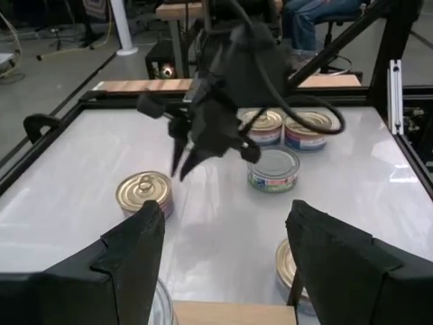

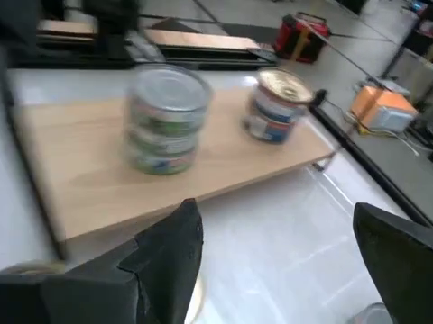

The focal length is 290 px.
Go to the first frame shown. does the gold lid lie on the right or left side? Left.
